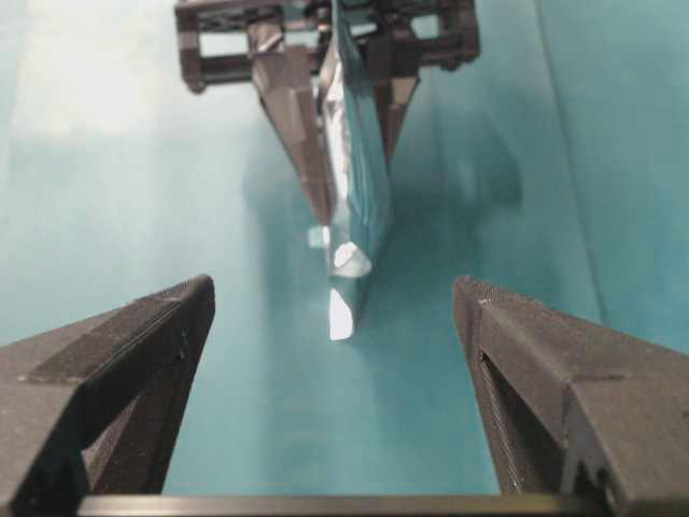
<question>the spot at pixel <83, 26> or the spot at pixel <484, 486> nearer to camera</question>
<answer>Measured from the camera, the closer of the spot at pixel <83, 26> and the spot at pixel <484, 486> is the spot at pixel <484, 486>.</answer>
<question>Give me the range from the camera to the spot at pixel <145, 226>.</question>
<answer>The spot at pixel <145, 226> is at a depth of 0.398 m.</answer>
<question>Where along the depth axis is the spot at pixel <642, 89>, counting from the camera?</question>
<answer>The scene depth at the spot at pixel <642, 89> is 0.428 m.</answer>
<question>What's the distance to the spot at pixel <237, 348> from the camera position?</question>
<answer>In camera coordinates, the spot at pixel <237, 348> has a depth of 0.375 m.</answer>
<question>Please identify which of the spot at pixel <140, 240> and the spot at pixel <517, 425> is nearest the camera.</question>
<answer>Weighing the spot at pixel <140, 240> against the spot at pixel <517, 425> for camera distance, the nearer is the spot at pixel <517, 425>.</answer>
